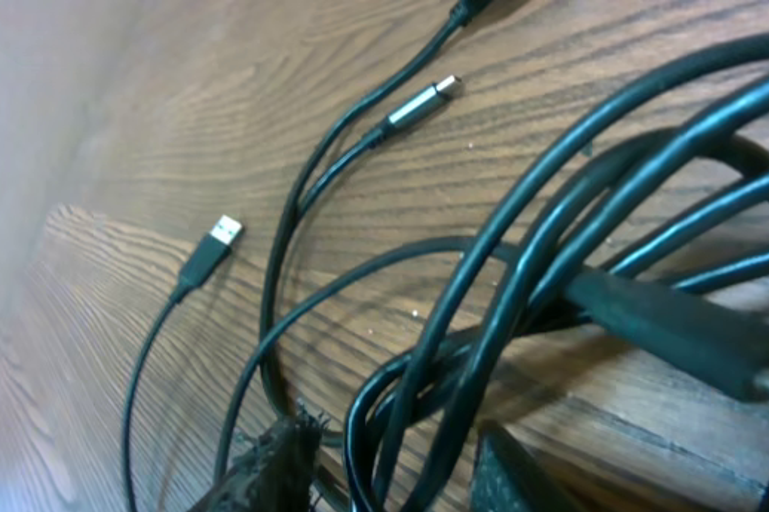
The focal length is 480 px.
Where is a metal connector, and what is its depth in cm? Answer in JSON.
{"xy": [437, 95], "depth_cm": 17.4}
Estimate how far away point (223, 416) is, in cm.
20.6
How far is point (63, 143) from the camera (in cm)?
65.5
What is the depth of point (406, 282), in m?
0.161
